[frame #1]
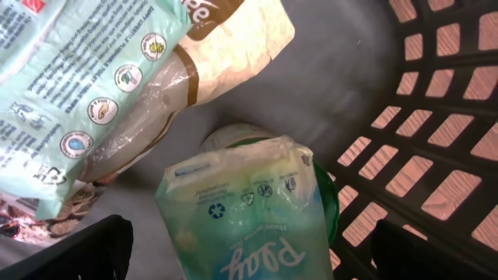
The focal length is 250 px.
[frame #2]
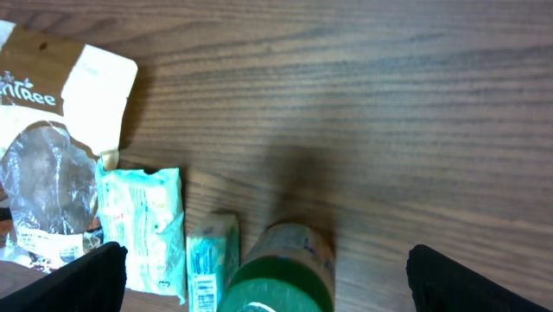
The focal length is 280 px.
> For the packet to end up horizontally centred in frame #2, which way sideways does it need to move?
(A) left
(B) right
B
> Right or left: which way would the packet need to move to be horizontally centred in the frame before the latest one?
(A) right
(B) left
A
